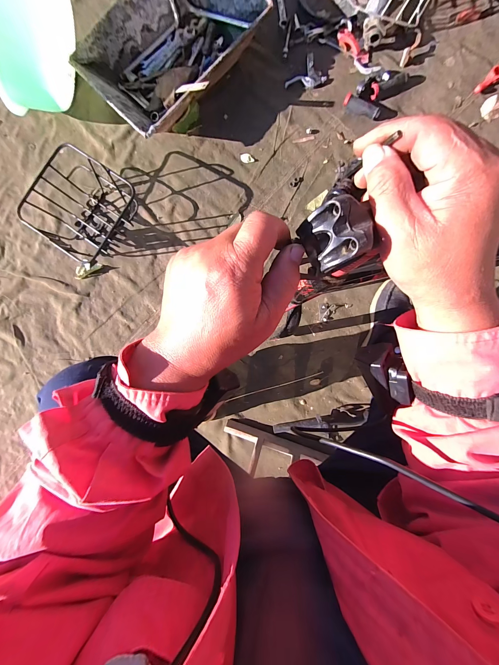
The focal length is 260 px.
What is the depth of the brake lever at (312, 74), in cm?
75.9
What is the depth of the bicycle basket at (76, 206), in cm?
74.6
